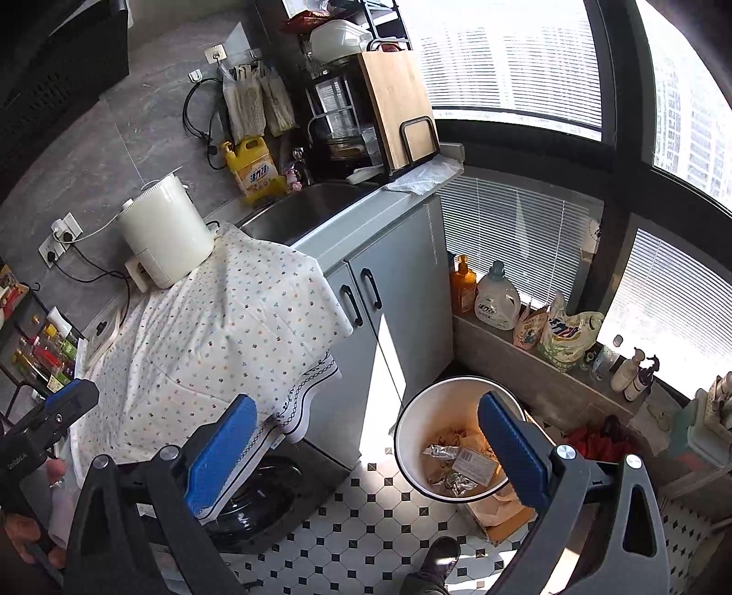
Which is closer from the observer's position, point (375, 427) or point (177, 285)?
point (177, 285)

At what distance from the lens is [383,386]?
0.873 meters

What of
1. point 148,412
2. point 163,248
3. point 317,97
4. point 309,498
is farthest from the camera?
point 309,498

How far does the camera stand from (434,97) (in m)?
0.620

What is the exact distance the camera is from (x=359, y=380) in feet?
2.525

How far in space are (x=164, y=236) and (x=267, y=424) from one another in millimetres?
510

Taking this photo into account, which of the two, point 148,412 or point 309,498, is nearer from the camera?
point 148,412

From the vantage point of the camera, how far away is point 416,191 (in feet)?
1.908

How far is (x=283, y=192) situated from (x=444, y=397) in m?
0.766

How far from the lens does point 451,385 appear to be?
0.518 m

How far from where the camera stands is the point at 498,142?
569mm

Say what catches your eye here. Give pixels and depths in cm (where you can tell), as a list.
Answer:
- labelled wrapper (474, 462): 55.3 cm
- dish rack (366, 105)
- grey cabinet (394, 302): 72.4 cm
- white bin (407, 440): 49.7 cm
- shoe (439, 563)
- wooden board (398, 105): 51.0 cm

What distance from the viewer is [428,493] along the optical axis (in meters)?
0.379

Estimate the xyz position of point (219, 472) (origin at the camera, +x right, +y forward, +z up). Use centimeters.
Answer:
(-5.1, 7.6, -5.5)

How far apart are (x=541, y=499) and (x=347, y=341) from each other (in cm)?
61.6

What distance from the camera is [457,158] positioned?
0.651 m

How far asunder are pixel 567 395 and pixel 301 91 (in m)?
1.350

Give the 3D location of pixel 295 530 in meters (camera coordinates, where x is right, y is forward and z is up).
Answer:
(-0.302, 0.911, -0.928)
